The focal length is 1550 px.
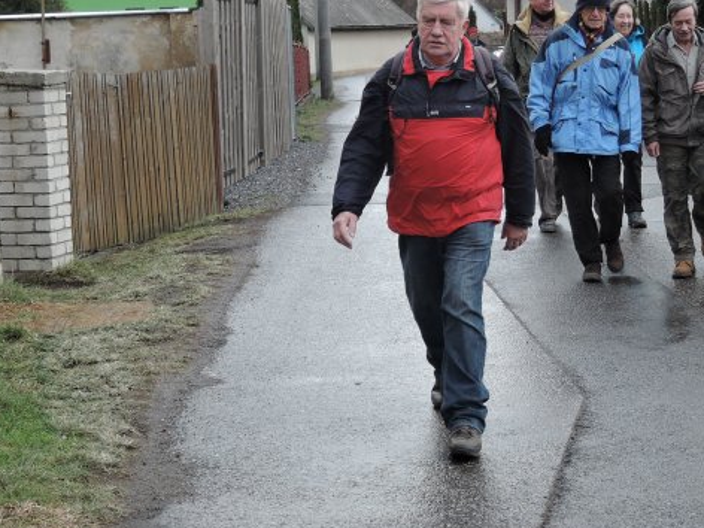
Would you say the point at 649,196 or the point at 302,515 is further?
the point at 649,196

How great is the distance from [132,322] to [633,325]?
9.06 feet

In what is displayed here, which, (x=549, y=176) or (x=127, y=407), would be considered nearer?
(x=127, y=407)

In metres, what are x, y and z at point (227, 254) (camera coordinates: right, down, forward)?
(-0.93, -0.07, 11.58)

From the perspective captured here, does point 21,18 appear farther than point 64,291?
Yes

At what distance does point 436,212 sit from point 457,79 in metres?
0.53

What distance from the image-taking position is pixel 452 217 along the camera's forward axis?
610cm

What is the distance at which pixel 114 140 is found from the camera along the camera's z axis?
467 inches

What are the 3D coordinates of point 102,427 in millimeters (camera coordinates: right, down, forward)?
(-1019, 666, 6403)

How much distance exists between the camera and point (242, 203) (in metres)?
15.1

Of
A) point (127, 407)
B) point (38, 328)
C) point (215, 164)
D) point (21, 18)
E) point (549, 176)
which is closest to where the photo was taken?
point (127, 407)

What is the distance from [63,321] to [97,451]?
109 inches

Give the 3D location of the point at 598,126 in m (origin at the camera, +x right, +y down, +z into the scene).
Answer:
(1.54, -0.86, 9.57)

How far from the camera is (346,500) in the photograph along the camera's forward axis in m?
5.49

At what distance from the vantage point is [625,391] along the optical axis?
693 cm

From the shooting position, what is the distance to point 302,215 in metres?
13.9

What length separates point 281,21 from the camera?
70.8 feet

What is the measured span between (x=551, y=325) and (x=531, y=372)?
1.12m

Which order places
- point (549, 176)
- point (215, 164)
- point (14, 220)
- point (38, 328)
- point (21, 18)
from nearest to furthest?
point (38, 328) → point (14, 220) → point (549, 176) → point (215, 164) → point (21, 18)

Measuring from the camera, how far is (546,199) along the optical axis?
12.1 metres

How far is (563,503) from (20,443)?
6.93ft

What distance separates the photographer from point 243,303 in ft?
31.1

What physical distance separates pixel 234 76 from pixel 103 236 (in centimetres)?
527
